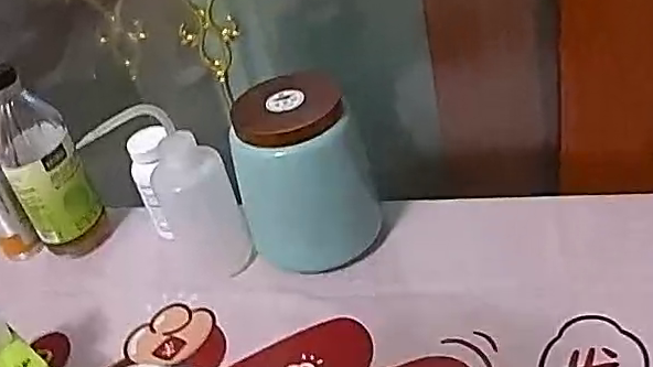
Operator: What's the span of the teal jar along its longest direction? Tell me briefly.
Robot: I'd say 6.3 inches.
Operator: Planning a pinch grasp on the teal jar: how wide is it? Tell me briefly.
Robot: Looks like 4.0 inches.
